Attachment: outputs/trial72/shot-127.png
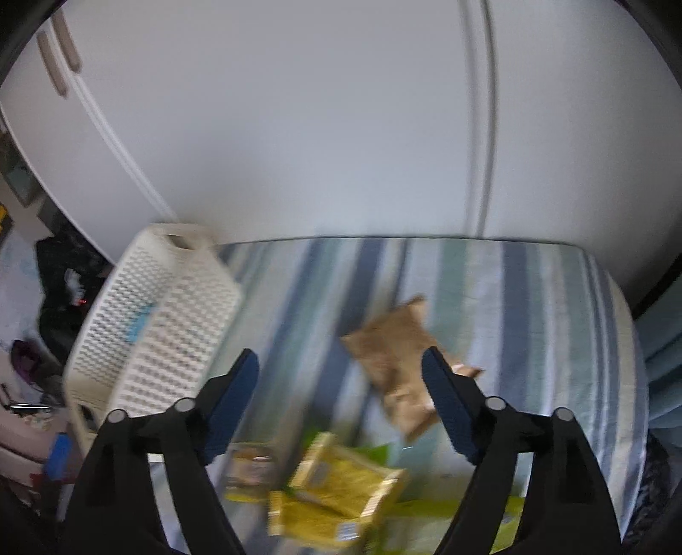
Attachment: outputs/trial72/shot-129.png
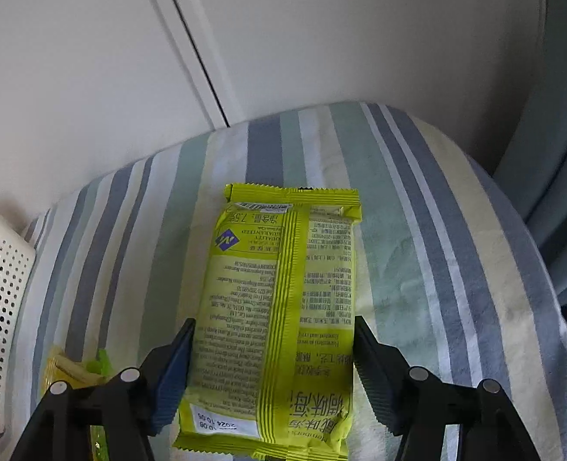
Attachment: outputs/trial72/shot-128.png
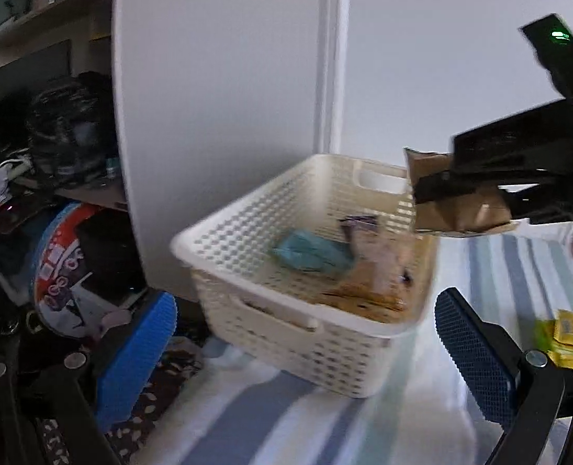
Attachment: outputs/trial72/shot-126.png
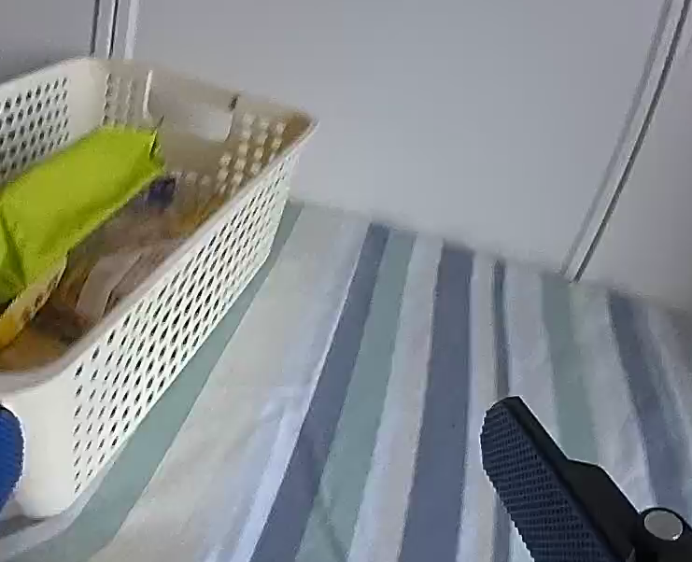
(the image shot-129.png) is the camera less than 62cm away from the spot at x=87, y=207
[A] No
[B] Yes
[B]
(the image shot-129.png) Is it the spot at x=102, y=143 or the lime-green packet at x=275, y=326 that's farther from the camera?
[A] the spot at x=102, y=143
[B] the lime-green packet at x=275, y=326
[A]
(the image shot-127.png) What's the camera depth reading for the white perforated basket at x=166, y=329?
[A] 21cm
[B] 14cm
[A]
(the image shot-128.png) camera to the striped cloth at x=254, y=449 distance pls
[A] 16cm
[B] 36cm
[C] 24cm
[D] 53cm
[A]
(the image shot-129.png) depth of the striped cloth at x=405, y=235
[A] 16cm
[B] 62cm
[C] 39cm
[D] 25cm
[A]
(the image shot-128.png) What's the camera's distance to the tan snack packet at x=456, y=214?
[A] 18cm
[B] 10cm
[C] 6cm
[A]
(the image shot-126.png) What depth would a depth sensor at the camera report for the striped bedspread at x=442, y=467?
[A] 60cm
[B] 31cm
[B]
